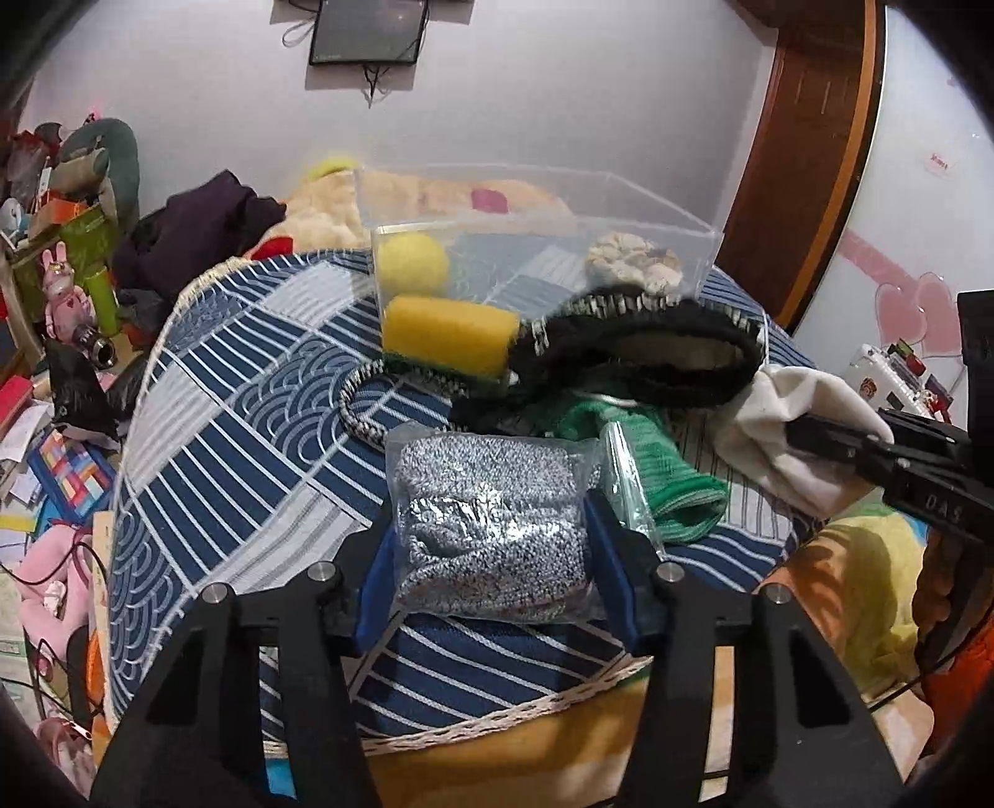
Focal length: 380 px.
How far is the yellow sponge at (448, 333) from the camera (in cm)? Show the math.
True span ~ 3.4 cm
Endpoints: (440, 366), (456, 301)
Span in the image = sqrt((456 - 440)**2 + (366 - 301)**2) = 67 px
Depth = focal length * true span / span in the image = 380 * 3.4 / 67 = 19.3 cm
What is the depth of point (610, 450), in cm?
12.8
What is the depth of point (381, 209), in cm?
29.2
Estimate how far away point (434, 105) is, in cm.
115.6
